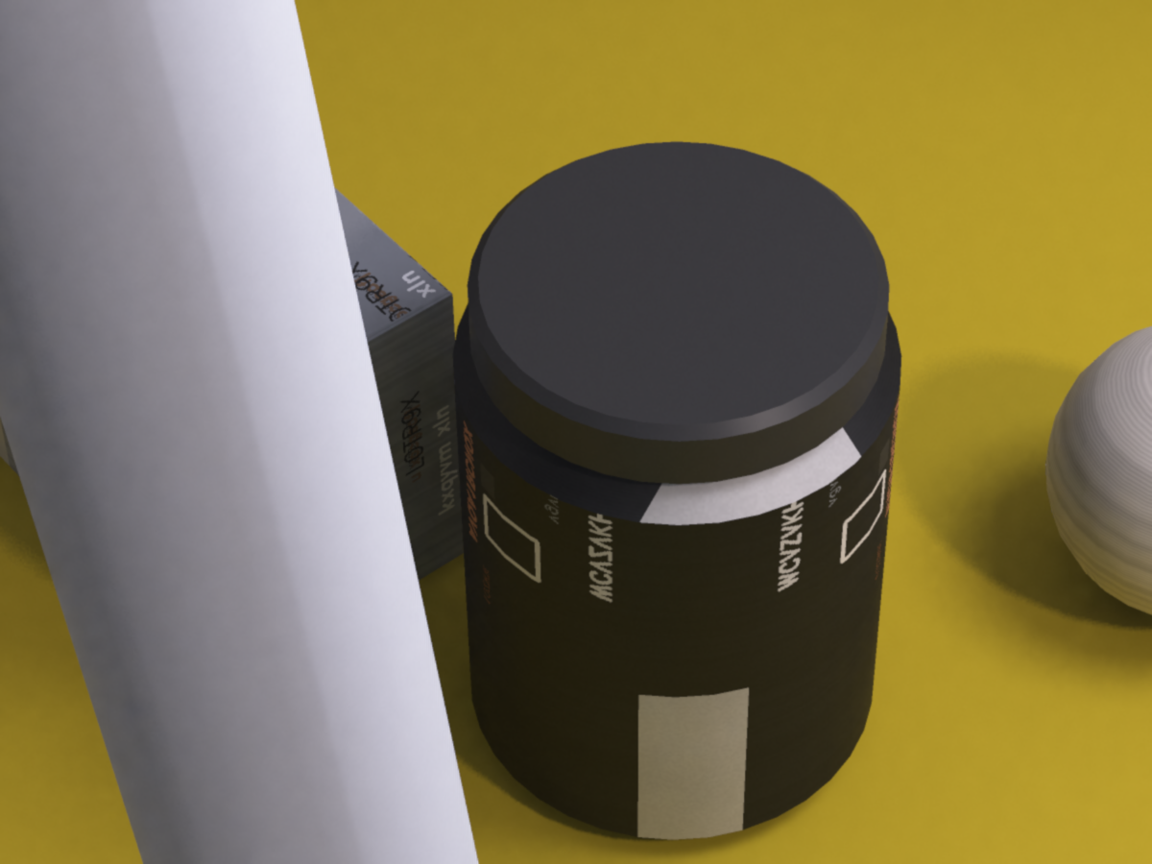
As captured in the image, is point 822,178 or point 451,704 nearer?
point 451,704

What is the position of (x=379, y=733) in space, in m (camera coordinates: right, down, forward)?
(-0.022, 0.034, 0.376)

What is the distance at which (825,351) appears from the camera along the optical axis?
0.576m

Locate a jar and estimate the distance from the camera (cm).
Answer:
[675, 485], 57.5 cm

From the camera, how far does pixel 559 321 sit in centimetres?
58.1

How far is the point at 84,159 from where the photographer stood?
1.023 ft

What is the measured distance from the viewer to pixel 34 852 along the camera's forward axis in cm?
65.1

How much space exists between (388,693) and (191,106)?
0.287ft

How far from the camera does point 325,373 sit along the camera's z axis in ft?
1.126

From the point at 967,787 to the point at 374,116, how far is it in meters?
0.237

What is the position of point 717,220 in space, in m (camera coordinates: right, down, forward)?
(0.026, -0.038, 0.598)

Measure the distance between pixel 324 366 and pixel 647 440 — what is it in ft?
0.740

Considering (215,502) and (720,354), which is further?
(720,354)

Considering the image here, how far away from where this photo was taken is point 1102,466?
2.144 ft

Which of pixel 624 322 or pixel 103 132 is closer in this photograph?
pixel 103 132

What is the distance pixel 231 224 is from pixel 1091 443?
361 millimetres

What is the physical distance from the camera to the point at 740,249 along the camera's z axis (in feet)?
1.946

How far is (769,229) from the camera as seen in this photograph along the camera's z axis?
1.956 ft
